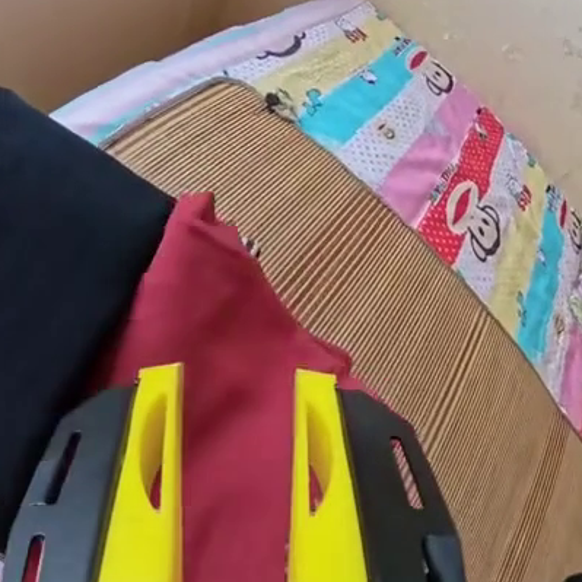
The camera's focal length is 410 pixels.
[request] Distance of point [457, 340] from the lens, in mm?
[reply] Point [457, 340] is at a depth of 783 mm.
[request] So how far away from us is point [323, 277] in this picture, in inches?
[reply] Point [323, 277] is at a depth of 27.4 in.
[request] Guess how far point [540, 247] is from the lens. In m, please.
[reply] Point [540, 247] is at a depth of 1.103 m.
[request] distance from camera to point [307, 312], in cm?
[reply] From where the picture was taken, point [307, 312] is about 64.0 cm away.
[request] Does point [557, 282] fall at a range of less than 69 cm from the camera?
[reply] no
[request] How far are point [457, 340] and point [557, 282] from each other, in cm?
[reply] A string stretched from point [457, 340] to point [557, 282] would measure 55.8 cm.
